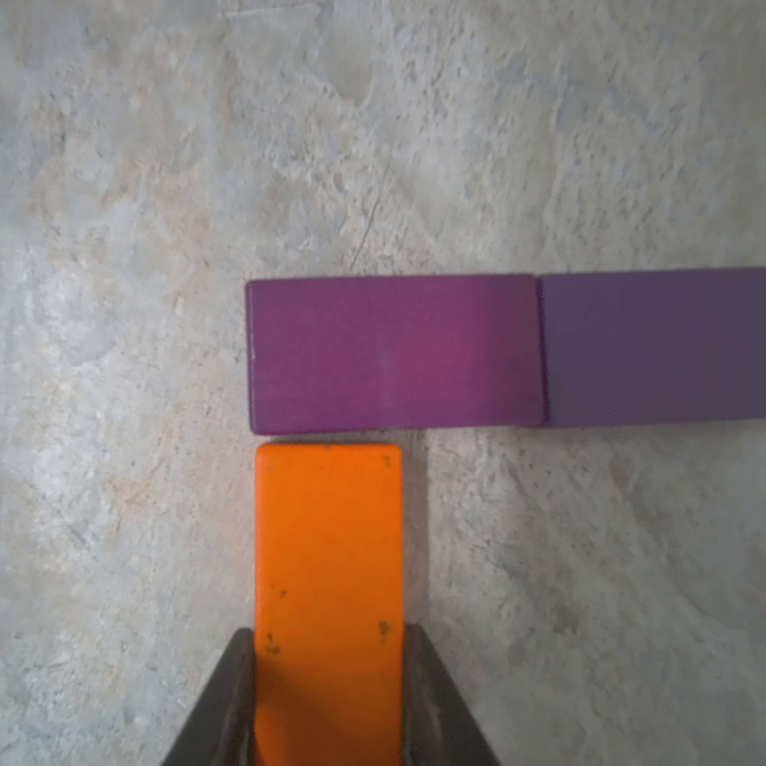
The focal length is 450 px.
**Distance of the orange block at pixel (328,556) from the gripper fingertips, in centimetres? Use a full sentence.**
From the fingertips, the distance to the orange block at pixel (328,556) comes to 2.3 centimeters.

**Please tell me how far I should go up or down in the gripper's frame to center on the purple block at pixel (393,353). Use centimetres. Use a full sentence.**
In the wrist camera image, the vertical offset of the purple block at pixel (393,353) from the gripper's pointing line is 5.3 centimeters up.

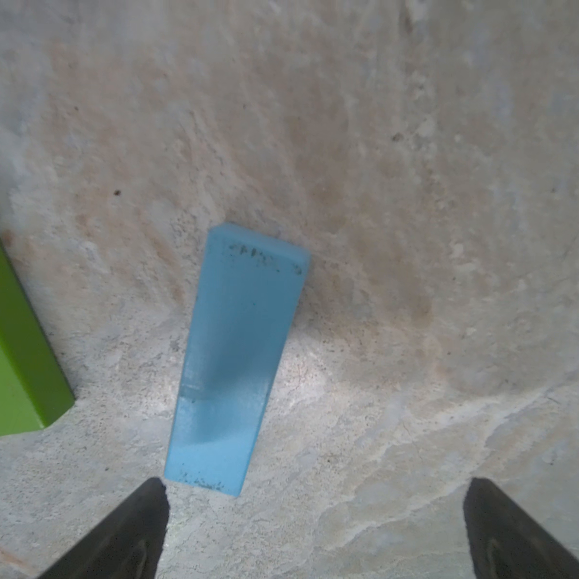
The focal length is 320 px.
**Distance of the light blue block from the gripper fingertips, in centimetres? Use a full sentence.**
From the fingertips, the distance to the light blue block comes to 4.4 centimeters.

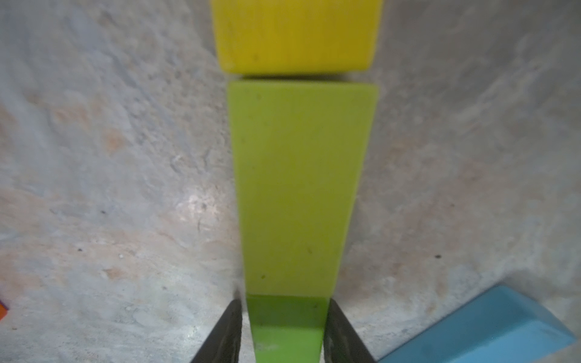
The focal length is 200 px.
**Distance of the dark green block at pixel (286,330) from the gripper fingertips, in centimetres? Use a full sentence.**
From the fingertips, the distance to the dark green block at pixel (286,330) comes to 1.6 centimeters.

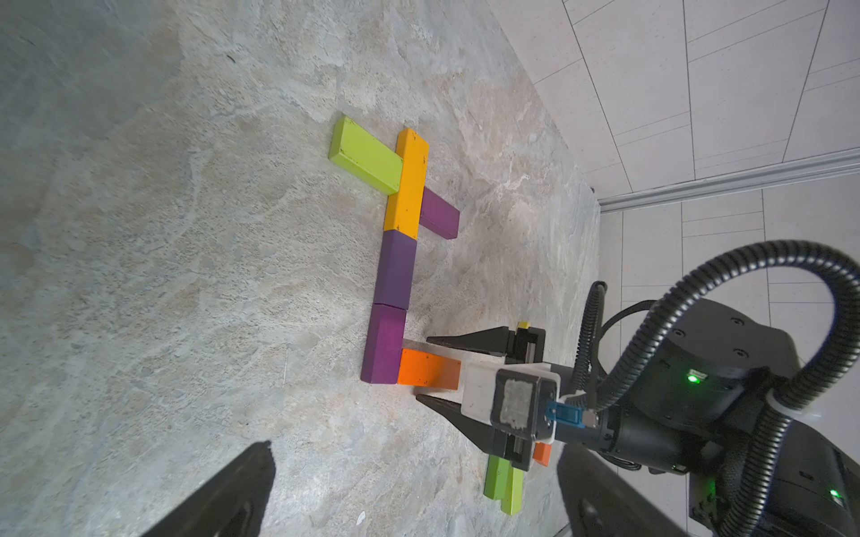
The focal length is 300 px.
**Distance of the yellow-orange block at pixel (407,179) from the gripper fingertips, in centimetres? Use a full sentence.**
From the fingertips, the distance to the yellow-orange block at pixel (407,179) comes to 21.6 centimeters.

